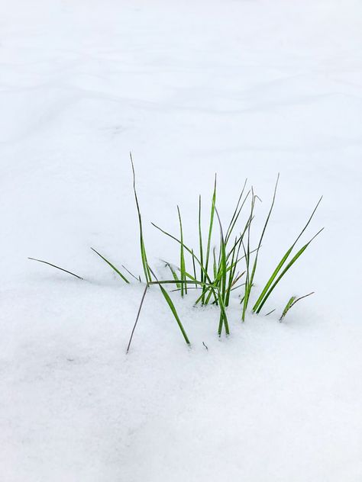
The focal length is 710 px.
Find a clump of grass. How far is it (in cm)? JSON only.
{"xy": [217, 261], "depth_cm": 69.9}
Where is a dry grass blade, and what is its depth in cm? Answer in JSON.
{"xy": [56, 267], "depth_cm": 59.4}
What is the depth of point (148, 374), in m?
0.559
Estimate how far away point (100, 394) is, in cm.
54.4
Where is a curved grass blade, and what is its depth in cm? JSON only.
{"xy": [142, 241], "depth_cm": 59.3}
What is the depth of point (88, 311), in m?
0.604
